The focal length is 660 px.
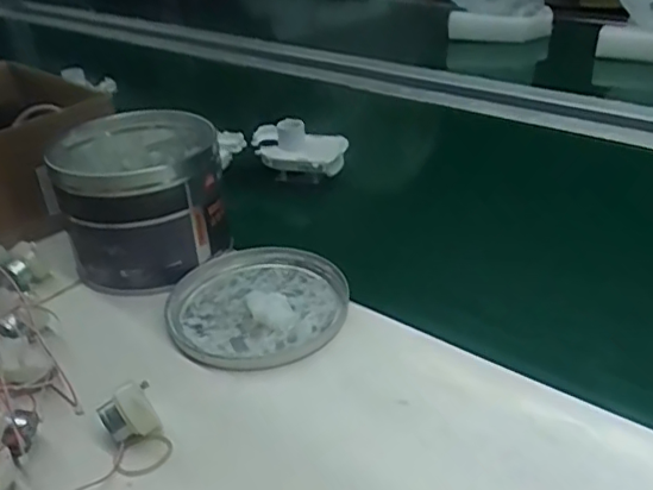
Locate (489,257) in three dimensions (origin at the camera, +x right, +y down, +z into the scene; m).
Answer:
(0.256, 0.020, 1.039)

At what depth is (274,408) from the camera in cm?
40.6

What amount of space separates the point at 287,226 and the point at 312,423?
359 millimetres

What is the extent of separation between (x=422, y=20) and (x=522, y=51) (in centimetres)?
57.9

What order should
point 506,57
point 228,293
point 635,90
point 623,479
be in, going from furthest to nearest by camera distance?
1. point 506,57
2. point 635,90
3. point 228,293
4. point 623,479

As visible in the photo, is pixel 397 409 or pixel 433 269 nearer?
pixel 397 409

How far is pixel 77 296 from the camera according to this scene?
0.516 m

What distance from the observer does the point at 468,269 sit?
1.032 metres

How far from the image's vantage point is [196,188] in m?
0.492

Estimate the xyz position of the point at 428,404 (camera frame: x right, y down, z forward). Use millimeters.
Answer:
(61, 96, 397)

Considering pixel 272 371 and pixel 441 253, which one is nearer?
pixel 272 371

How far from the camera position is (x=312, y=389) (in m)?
0.412

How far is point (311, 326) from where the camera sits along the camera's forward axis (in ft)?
1.522

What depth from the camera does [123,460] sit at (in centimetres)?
36.9

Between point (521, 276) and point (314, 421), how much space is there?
2.348 ft

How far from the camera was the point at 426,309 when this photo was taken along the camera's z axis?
102.8cm

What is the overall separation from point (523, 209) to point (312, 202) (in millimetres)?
398

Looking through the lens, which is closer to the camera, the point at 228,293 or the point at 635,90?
the point at 228,293

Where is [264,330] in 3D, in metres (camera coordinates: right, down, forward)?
(-0.043, 0.059, 0.462)

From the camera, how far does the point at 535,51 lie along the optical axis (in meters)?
1.137

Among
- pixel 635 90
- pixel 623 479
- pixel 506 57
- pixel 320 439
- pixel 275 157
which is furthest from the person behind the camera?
pixel 506 57

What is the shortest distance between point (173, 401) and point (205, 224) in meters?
0.157

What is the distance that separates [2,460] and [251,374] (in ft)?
0.492
